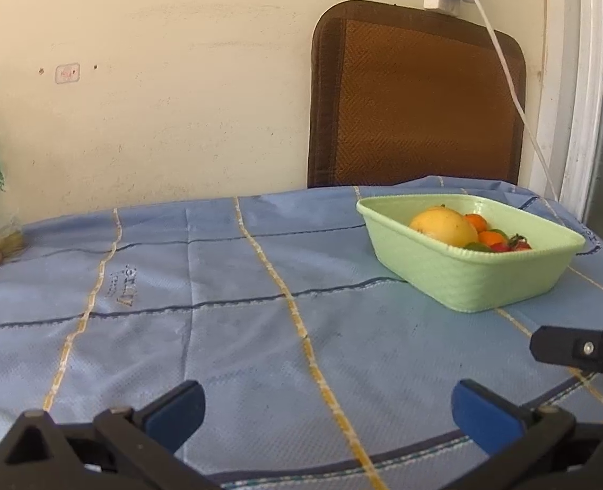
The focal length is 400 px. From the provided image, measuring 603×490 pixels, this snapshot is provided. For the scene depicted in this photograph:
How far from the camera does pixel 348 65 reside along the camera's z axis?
485 mm

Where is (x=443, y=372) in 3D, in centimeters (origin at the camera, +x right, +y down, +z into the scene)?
(8.3, 7.4, 21.3)

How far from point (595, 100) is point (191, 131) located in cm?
63.0

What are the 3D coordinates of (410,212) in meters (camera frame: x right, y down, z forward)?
(0.115, -0.036, 0.409)

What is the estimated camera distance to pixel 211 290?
1.021 ft

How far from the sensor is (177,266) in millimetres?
357

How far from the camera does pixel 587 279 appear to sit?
0.342 metres

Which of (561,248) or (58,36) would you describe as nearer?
(561,248)

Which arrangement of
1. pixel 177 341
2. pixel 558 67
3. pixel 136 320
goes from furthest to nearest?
pixel 558 67 > pixel 136 320 > pixel 177 341

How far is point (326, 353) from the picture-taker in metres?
0.232

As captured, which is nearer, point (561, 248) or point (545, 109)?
point (561, 248)

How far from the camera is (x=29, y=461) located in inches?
2.62

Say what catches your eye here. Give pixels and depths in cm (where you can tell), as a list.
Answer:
- large yellow fruit [444,226]: 30.1 cm
- white cable [505,66]
- light green basket [483,289]: 26.2 cm

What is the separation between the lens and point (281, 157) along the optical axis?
536 millimetres

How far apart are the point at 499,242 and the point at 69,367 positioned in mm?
346

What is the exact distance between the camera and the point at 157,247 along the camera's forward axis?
16.07 inches

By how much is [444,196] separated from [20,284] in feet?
1.506

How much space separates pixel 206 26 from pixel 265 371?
435 mm
